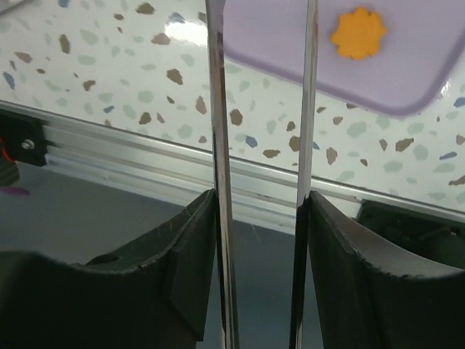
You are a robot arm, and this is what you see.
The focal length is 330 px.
Input: If the gripper needs to reach the orange cookie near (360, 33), does it go left or right from the camera's viewpoint?
Output: right
Input: Which side of the gripper, left or right, faces away from the orange cookie in the camera image?
Output: left
